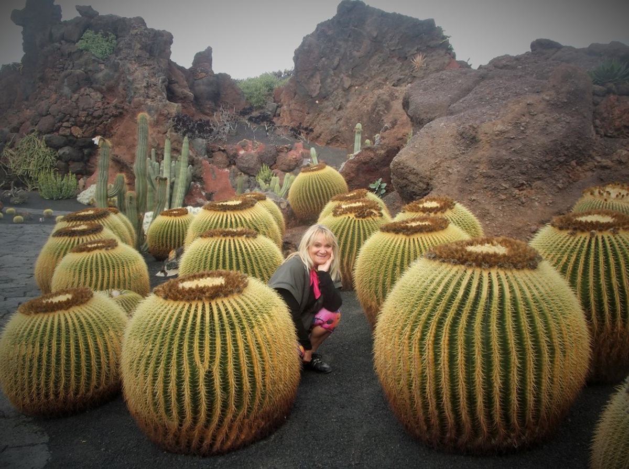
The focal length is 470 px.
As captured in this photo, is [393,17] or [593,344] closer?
[593,344]

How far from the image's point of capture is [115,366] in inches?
129

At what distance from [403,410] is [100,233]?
4.51 meters

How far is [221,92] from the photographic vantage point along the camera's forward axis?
21.3 meters

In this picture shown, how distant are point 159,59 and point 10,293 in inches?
561

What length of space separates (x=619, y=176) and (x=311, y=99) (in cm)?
1599

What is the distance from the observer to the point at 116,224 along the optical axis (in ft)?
21.5

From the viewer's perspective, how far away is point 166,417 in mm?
2559

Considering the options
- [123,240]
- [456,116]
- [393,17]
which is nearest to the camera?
[123,240]

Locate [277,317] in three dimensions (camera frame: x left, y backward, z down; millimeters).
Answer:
(226, -2814, 502)

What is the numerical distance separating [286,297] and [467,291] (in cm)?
141

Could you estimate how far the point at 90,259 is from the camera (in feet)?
15.8

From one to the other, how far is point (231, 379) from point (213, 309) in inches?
15.4

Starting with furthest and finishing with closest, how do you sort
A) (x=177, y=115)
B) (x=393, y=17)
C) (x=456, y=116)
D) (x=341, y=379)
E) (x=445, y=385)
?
1. (x=393, y=17)
2. (x=177, y=115)
3. (x=456, y=116)
4. (x=341, y=379)
5. (x=445, y=385)

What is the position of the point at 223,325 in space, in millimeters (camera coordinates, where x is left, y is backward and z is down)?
(501, -2572, 502)

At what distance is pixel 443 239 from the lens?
3850mm

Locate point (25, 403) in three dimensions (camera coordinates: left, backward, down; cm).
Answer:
(193, -313, 113)

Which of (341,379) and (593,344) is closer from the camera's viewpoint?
(593,344)

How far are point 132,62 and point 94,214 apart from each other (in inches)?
515

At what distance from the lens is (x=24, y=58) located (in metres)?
18.5

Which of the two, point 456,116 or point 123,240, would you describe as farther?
point 456,116

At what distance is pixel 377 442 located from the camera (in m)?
2.69

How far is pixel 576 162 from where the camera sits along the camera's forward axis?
21.8 feet
